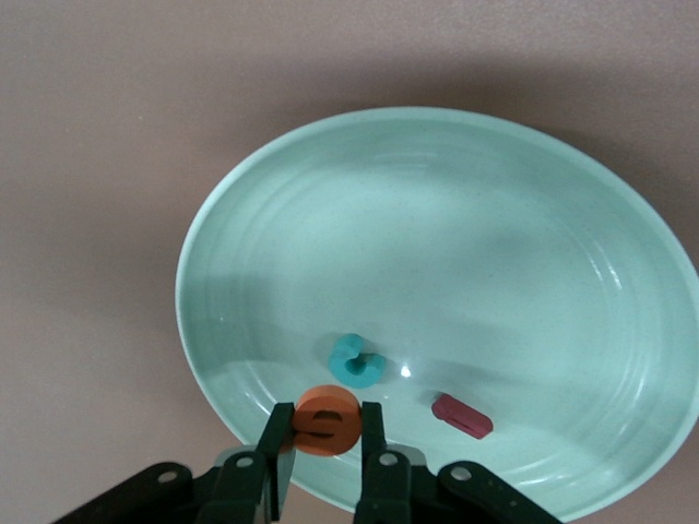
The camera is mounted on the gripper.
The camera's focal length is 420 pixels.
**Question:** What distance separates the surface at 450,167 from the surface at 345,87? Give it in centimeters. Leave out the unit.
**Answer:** 4.5

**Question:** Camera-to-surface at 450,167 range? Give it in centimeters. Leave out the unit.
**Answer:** 14.4

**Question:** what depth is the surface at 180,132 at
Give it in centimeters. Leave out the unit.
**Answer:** 16.8

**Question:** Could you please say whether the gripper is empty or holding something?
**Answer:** The gripper is holding a round orange object.

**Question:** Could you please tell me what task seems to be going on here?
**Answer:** Picking or placing small objects

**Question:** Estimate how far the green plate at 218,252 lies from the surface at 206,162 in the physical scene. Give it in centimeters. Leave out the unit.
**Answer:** 3.7

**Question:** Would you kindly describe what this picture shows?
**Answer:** A black gripper holds a round orange object over a pale green oval dish that also contains a small blue piece and a small dark red piece.

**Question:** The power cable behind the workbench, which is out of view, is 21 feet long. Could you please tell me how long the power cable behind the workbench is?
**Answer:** The power cable is 21 feet long.

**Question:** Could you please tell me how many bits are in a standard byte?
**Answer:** A standard byte has eight bits.

